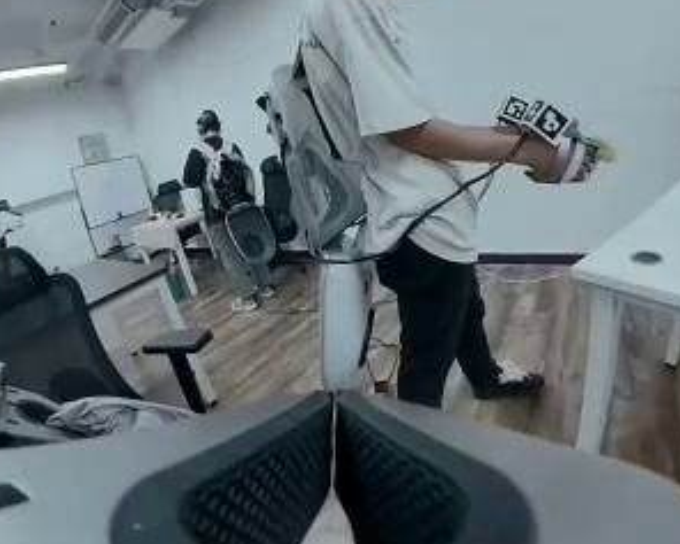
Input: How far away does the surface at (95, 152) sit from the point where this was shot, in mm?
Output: 4319 millimetres
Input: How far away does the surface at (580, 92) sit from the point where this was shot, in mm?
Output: 1653 millimetres
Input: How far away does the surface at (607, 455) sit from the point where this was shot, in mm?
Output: 928 millimetres
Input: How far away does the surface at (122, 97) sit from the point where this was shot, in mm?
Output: 4483 millimetres
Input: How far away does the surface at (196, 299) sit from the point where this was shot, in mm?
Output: 3212 millimetres
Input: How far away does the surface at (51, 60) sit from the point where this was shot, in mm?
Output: 3147 millimetres
